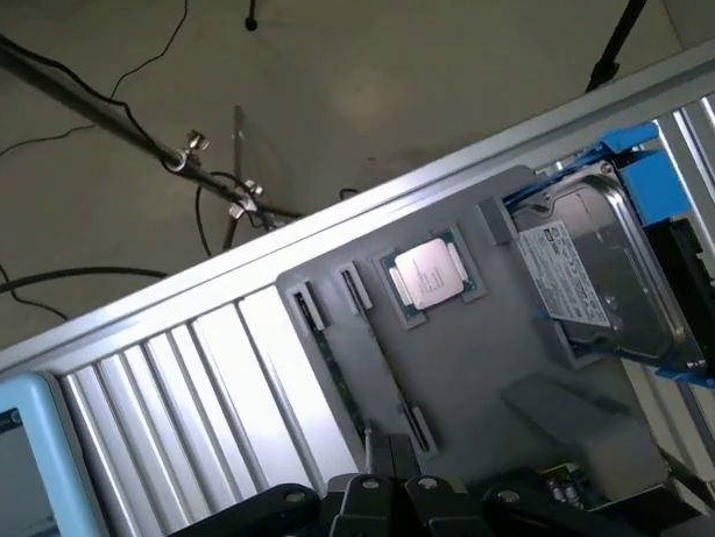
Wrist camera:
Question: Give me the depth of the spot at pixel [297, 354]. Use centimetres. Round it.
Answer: ~34 centimetres

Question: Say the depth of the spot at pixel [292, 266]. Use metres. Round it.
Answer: ~0.35 metres

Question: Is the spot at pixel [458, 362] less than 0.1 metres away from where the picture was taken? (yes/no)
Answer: No

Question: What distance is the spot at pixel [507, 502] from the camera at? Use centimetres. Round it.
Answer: ~10 centimetres

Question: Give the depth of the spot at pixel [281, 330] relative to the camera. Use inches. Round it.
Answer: ~14 inches

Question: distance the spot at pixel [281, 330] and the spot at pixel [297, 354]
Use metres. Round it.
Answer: ~0.02 metres

